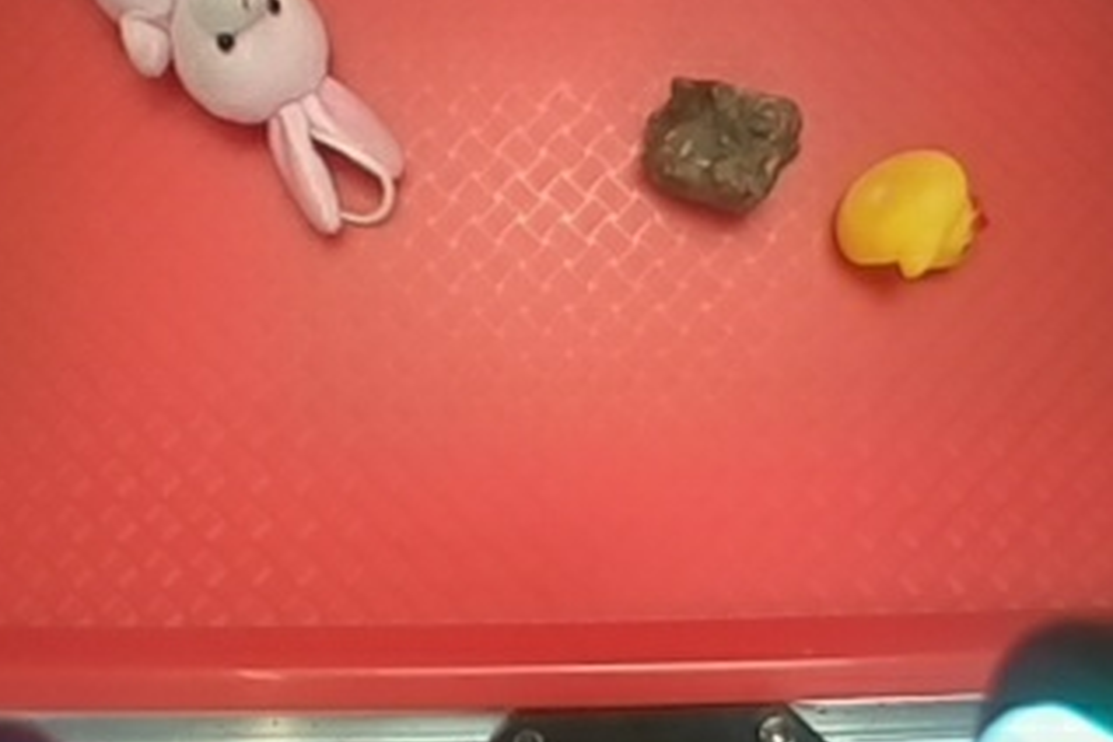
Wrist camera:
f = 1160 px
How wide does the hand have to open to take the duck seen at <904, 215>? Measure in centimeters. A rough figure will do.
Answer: Approximately 3 cm.
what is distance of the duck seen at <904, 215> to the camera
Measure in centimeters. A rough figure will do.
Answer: 28 cm.
